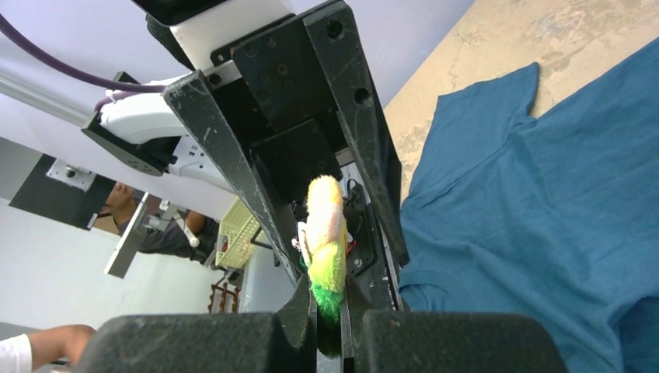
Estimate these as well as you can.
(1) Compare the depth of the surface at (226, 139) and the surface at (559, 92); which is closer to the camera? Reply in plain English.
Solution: The closer one is the surface at (226, 139).
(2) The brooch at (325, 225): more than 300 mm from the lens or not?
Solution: nope
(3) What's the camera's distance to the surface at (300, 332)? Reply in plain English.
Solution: Its depth is about 75 mm.
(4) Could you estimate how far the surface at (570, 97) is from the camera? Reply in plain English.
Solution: That's 372 mm.
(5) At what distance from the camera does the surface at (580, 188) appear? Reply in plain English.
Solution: It's about 327 mm away.
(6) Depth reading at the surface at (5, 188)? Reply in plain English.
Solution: It's roughly 1954 mm from the lens.
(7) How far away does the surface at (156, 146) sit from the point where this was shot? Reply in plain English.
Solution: I'd say 469 mm.
